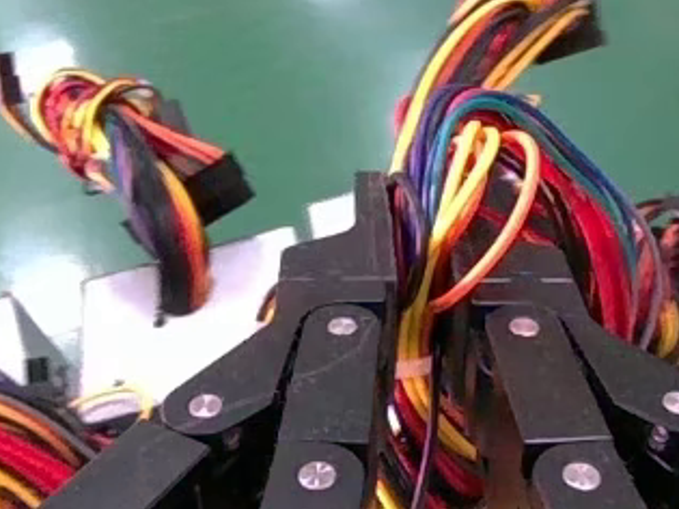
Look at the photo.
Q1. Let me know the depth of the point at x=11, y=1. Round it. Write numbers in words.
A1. one hundred eighty-seven centimetres

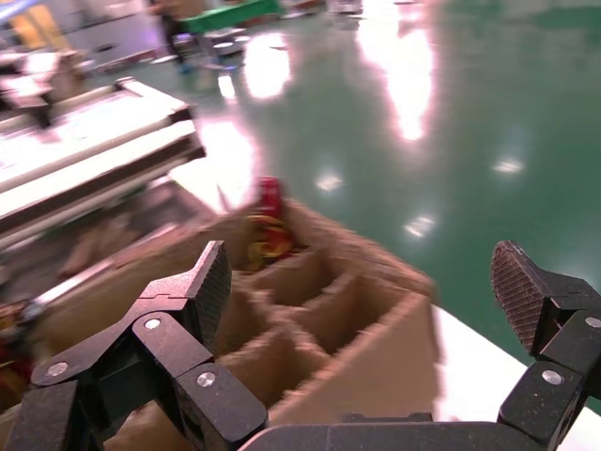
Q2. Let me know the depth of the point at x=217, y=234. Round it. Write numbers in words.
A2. forty-nine centimetres

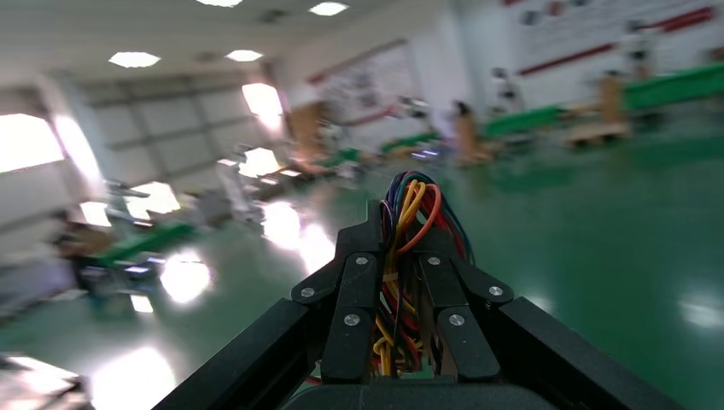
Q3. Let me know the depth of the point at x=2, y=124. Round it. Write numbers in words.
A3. four hundred fifty-seven centimetres

